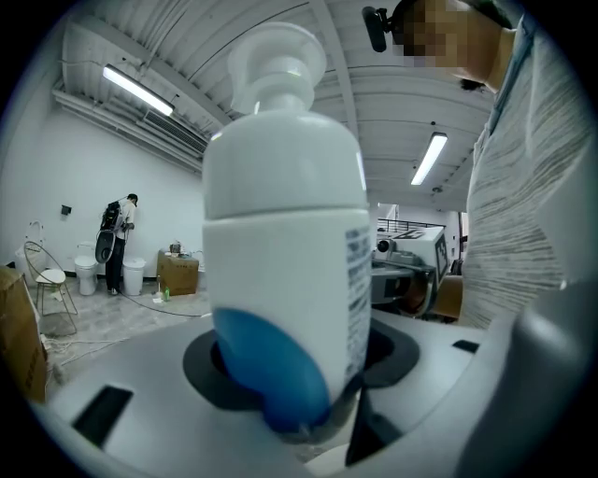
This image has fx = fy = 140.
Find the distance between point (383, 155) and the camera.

Roughly 1959 millimetres.

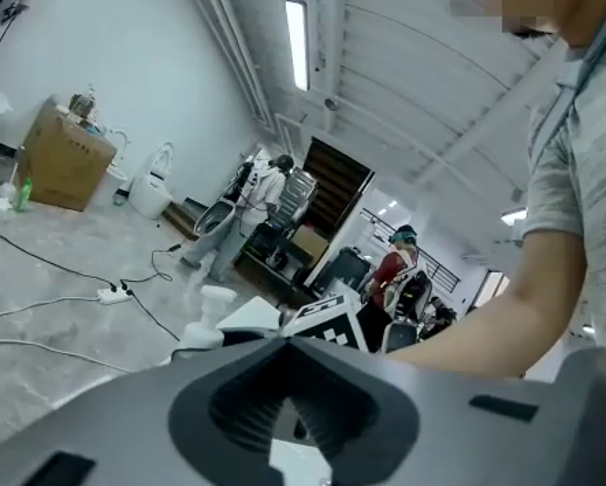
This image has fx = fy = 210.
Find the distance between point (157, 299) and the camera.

Roughly 1220 millimetres.

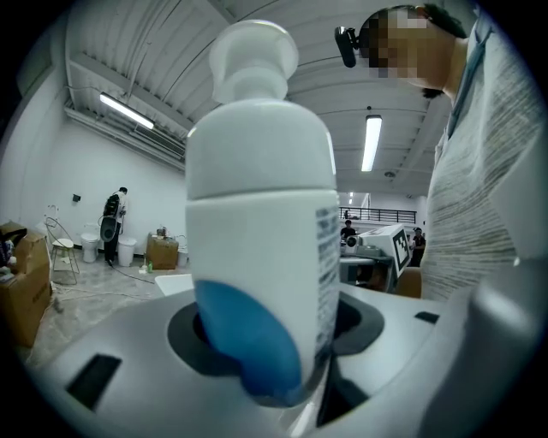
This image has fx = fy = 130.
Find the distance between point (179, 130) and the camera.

Roughly 1983 millimetres.

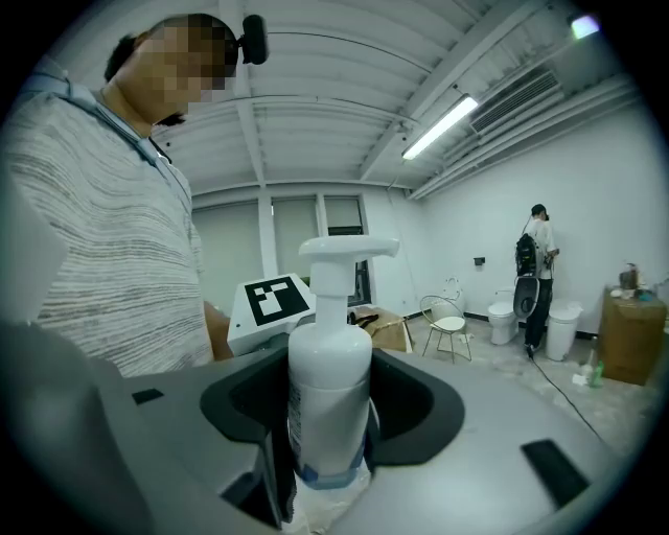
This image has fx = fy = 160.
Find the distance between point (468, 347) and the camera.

Roughly 1467 millimetres.

